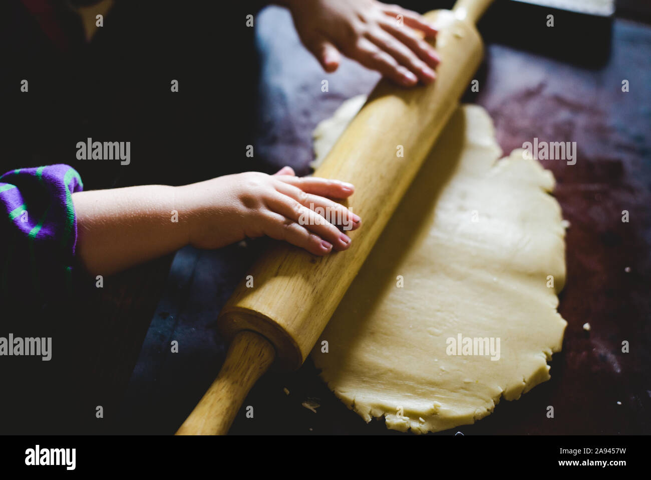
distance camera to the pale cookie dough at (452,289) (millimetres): 463
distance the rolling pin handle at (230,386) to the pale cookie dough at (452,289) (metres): 0.18
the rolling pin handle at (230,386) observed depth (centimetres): 39
